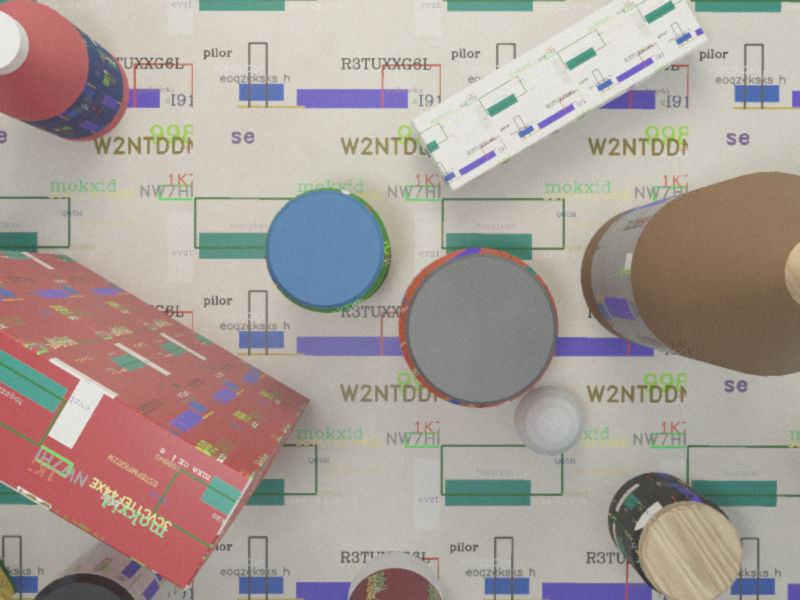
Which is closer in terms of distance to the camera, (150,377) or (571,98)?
(150,377)

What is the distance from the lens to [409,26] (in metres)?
0.713

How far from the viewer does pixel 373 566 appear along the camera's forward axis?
69.5cm

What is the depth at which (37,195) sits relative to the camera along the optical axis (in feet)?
2.345

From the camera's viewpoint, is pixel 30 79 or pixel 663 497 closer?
pixel 30 79

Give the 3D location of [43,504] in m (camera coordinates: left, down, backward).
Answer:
(0.137, 0.079, -0.435)

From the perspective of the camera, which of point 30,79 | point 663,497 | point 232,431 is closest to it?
point 232,431

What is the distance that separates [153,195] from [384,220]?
0.147 m

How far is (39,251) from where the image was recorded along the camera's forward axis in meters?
0.715

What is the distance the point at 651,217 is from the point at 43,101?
323 mm

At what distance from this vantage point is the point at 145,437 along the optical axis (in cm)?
43.4

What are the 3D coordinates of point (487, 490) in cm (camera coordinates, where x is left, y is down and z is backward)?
(-5.6, 12.1, -71.8)

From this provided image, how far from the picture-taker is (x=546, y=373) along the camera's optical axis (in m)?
0.717

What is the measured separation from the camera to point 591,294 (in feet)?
2.243

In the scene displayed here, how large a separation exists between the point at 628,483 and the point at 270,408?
24.3 cm

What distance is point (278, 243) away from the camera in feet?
1.898

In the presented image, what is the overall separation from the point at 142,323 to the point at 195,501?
0.714 feet

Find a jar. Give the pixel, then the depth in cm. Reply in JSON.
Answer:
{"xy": [327, 250], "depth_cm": 57.9}
